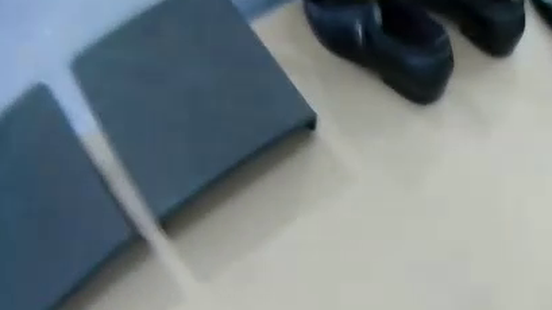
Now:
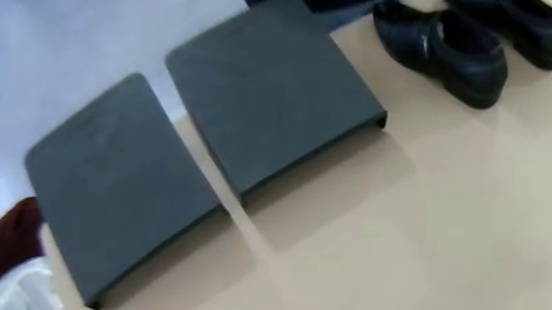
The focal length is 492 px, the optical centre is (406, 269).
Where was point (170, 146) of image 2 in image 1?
[78, 167]
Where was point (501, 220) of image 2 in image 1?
[448, 233]
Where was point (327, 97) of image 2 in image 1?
[249, 101]
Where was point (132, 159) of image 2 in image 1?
[39, 185]
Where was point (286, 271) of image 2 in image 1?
[213, 302]
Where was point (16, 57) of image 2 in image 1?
out of view
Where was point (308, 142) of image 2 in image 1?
[229, 155]
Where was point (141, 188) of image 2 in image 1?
[49, 218]
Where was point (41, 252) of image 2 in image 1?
out of view
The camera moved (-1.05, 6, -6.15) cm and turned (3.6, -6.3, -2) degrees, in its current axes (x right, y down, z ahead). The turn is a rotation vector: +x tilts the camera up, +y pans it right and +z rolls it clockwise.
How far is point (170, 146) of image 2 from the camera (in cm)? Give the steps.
Match in image 1: (78, 167)
Lens distortion: too large to triangulate
Depth ≈ 54.9 cm
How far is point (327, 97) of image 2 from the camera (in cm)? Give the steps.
Match in image 1: (249, 101)
Lens distortion: too large to triangulate
Depth ≈ 59.6 cm
